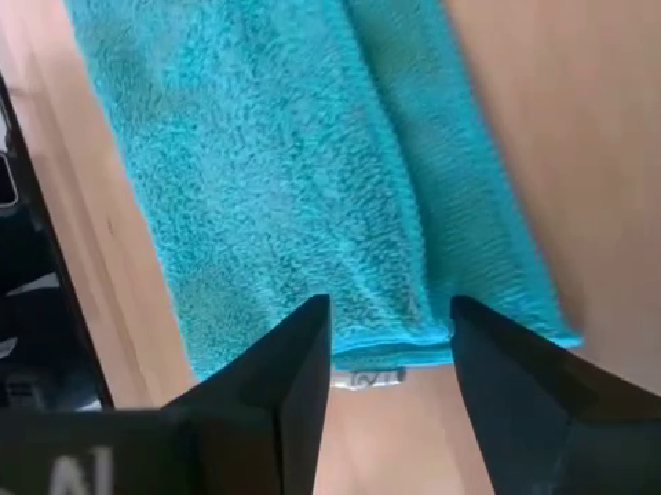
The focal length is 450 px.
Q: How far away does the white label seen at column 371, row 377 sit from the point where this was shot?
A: 13.3 centimeters, roughly.
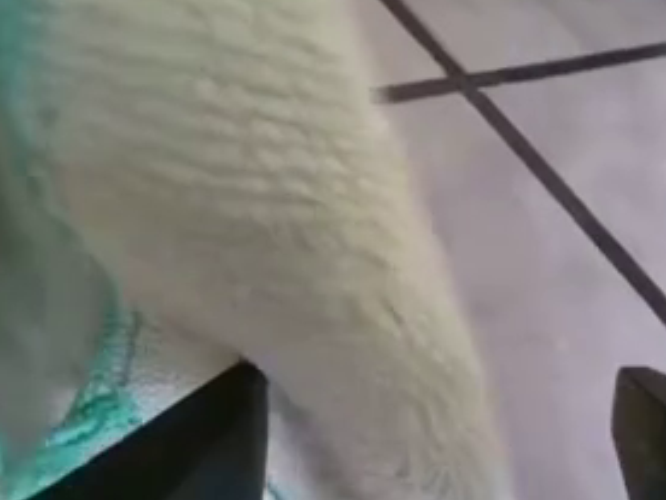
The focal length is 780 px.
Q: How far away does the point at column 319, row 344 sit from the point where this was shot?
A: 10.9 centimeters, roughly.
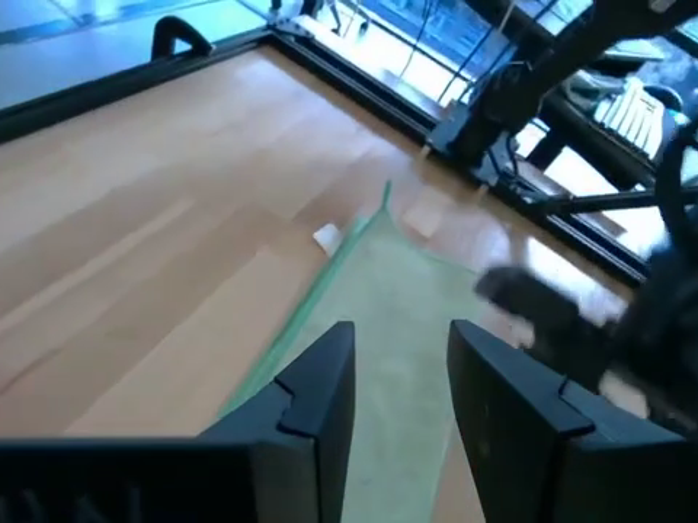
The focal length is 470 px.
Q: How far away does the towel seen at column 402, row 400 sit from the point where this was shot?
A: 42.9 centimeters, roughly.
